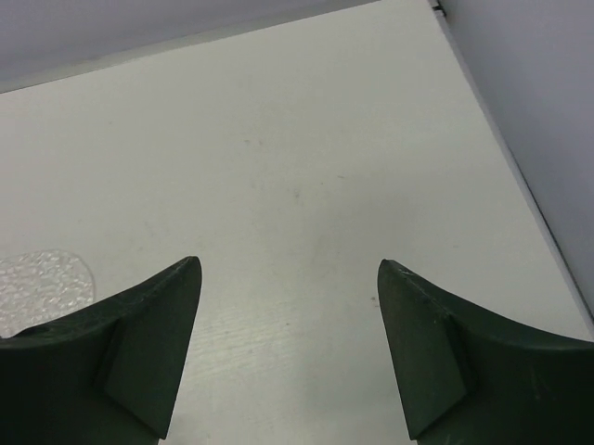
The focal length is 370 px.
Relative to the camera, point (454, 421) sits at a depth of 7.9 centimetres.
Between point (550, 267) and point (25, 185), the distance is 59.0 centimetres.
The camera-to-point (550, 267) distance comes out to 35.6 centimetres.
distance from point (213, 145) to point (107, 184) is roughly 13.4 centimetres
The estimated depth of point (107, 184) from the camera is 42.8 centimetres.
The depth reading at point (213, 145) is 43.4 centimetres.
